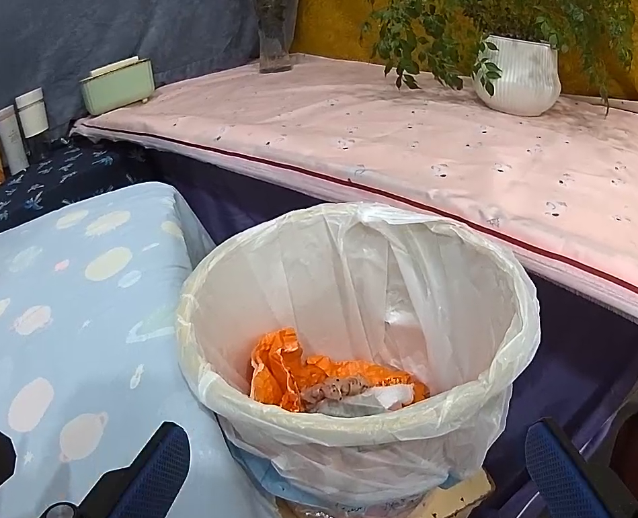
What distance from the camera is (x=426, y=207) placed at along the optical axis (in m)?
0.369

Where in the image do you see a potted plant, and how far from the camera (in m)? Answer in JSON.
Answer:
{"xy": [517, 74], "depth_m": 0.583}

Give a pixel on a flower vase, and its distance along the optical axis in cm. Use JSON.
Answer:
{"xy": [275, 27], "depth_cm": 109.8}

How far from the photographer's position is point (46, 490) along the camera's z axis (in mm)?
183

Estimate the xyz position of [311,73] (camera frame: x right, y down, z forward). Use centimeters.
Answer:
(-2.8, -50.4, 105.3)

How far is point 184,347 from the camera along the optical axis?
0.840 feet

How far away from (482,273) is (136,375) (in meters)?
0.276

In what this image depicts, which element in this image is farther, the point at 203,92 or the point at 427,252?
the point at 203,92

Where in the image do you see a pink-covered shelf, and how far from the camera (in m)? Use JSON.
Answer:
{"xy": [457, 155], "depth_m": 0.457}

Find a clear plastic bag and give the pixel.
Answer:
(356, 343)

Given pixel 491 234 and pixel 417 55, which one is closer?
pixel 491 234

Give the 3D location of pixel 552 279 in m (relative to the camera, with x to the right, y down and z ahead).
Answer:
(0.187, 0.013, 0.298)

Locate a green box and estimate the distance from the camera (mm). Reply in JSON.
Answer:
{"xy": [117, 84], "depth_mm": 915}

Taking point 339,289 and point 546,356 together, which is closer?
point 339,289

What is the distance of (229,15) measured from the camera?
1161 millimetres

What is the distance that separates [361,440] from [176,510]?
0.105m

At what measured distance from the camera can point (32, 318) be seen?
322mm

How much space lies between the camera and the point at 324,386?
370 millimetres

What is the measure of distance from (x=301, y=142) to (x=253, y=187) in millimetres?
308

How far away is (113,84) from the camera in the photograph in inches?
35.66

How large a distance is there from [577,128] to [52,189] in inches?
39.35

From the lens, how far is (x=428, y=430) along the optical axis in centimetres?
18.9
